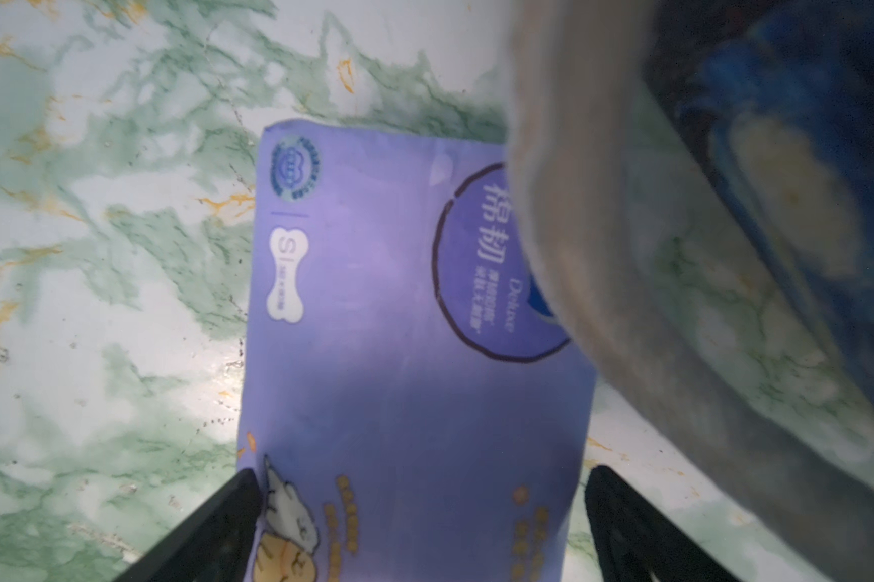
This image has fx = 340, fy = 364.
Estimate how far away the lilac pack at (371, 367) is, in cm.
8.9
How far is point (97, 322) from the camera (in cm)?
14.0
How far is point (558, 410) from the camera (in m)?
0.088
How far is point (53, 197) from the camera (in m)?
0.135
